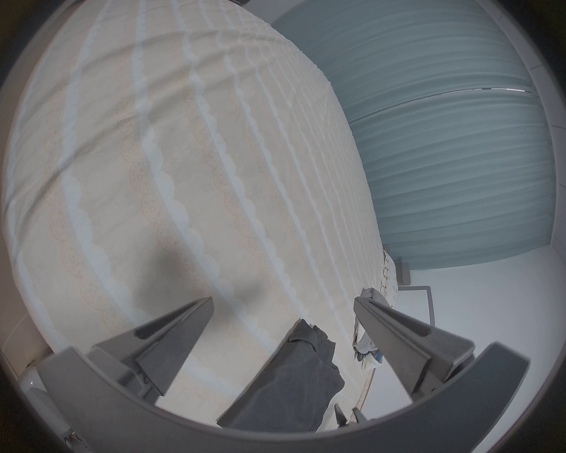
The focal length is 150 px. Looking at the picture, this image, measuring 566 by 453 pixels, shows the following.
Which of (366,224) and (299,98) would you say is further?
(366,224)

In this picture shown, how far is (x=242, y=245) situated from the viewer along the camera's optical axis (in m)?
0.171

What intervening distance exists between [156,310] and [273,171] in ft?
0.729

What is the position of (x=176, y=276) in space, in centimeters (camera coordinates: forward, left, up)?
(11.3, 9.1, -4.3)

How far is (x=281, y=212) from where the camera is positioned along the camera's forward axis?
22.9 centimetres

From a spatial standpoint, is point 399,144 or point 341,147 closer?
point 341,147

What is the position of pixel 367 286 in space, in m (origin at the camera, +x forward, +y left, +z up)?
(0.613, -0.385, -0.268)

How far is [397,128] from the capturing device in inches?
39.21

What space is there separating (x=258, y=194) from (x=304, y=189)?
0.120 metres

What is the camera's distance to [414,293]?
110.8 centimetres

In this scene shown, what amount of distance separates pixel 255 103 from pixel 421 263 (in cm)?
207.6

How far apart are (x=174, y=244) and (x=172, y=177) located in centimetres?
6.2

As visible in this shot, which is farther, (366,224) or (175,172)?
(366,224)

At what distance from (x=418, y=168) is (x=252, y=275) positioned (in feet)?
5.355

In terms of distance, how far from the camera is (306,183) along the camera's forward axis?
298 mm

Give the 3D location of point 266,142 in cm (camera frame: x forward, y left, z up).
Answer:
(22.4, 2.5, 13.4)

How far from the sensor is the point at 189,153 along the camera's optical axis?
13.2cm

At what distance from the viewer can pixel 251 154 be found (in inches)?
7.80

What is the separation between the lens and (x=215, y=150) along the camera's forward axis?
0.514ft

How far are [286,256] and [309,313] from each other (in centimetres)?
12.5

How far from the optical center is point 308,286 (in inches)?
10.17

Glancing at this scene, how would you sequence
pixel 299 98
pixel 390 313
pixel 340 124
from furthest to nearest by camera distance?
pixel 340 124 → pixel 299 98 → pixel 390 313

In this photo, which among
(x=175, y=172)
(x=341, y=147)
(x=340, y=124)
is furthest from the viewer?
(x=340, y=124)
